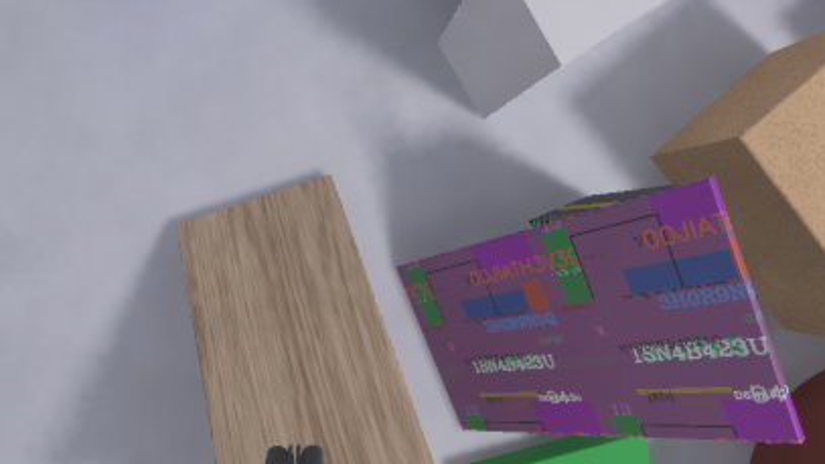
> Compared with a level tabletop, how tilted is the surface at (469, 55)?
90°
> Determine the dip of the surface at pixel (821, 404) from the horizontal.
78°
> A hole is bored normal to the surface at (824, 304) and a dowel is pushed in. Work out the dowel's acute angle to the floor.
0°
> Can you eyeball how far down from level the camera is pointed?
82°
